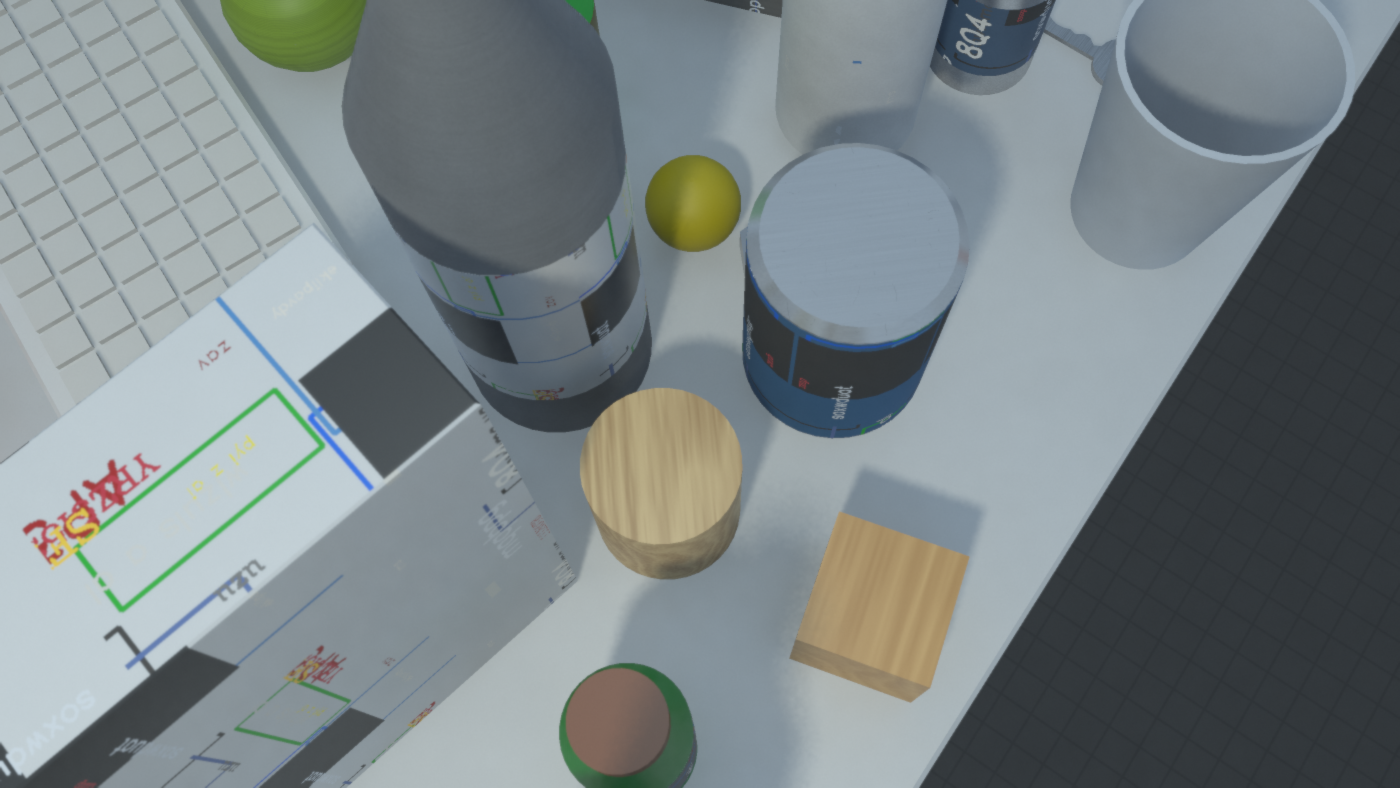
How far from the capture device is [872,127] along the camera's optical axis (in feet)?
1.688

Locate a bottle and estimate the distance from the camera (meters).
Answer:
(628, 730), 0.366 meters

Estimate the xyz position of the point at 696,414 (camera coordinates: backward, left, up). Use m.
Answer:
(-0.450, 0.001, -0.007)

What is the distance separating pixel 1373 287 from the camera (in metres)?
1.531

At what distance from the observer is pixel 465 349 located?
1.478 ft

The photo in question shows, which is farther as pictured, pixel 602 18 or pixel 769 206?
pixel 602 18

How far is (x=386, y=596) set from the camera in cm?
34.5

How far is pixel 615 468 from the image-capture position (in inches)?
17.46

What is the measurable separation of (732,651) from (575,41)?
247 millimetres

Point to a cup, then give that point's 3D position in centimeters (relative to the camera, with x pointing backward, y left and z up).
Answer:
(1212, 102), at (-50.7, -20.5, 11.7)

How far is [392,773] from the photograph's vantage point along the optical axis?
470mm

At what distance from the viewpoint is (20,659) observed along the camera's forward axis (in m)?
0.276

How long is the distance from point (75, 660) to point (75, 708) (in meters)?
0.010

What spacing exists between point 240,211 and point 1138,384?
1.243 feet

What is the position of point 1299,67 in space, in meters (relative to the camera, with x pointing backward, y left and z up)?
(-0.463, -0.219, 0.119)

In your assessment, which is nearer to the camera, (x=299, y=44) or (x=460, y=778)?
(x=460, y=778)

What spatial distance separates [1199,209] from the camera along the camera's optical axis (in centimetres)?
46.6

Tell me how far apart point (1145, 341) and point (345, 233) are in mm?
340
